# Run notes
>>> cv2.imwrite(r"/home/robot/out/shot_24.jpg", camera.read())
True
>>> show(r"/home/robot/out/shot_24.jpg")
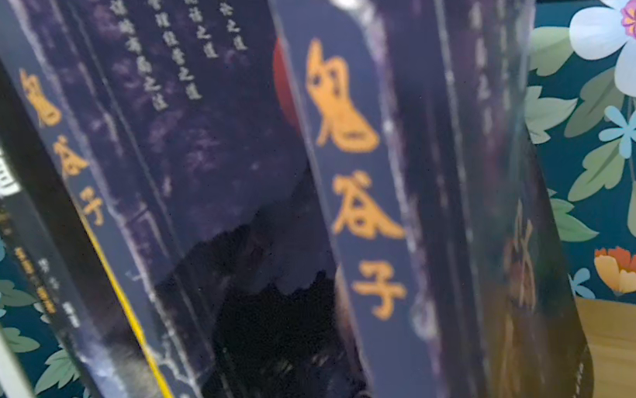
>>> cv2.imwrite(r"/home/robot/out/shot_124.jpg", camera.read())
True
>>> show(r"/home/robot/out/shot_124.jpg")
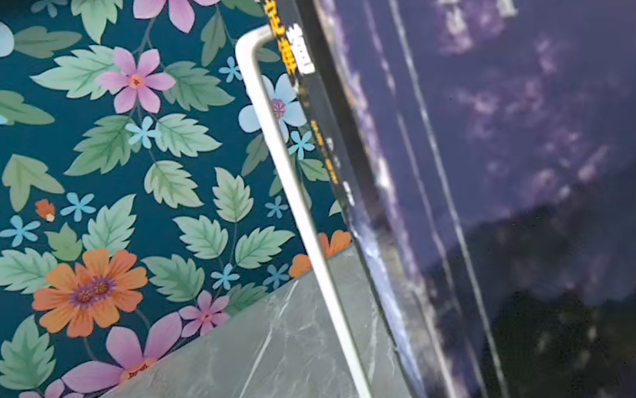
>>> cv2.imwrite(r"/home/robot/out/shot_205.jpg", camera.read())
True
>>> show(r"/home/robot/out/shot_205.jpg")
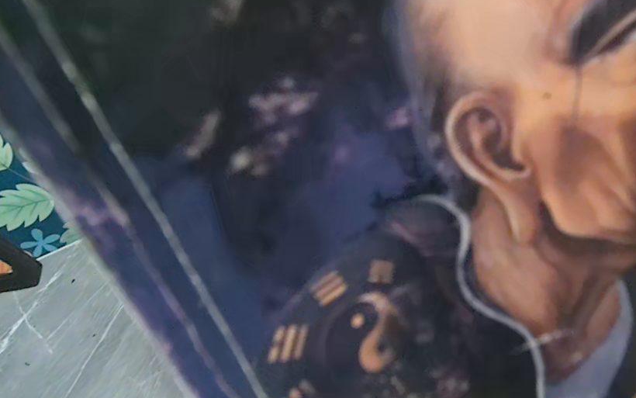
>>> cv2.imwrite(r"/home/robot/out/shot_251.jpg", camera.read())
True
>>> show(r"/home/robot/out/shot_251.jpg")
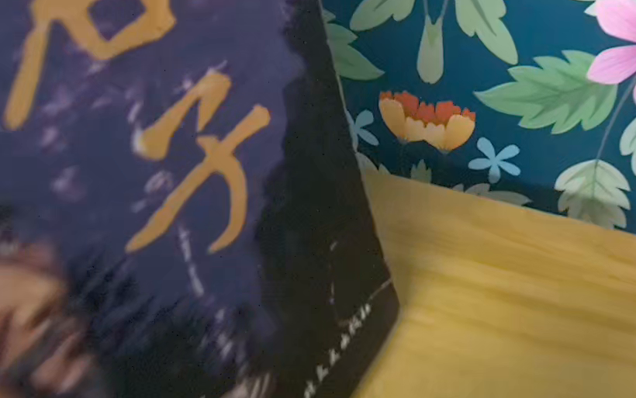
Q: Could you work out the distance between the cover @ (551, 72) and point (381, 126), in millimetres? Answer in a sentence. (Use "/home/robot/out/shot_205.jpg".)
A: I get 20 mm.
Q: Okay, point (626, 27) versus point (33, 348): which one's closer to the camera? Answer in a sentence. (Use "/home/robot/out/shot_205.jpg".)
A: That's point (626, 27).
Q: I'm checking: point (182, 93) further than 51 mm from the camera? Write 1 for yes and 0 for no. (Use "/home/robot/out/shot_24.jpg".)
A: 1
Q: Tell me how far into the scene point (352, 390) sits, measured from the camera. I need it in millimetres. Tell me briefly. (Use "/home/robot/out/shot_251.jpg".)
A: Approximately 169 mm.
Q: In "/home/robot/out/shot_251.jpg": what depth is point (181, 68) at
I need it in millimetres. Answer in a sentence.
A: Its depth is about 106 mm.
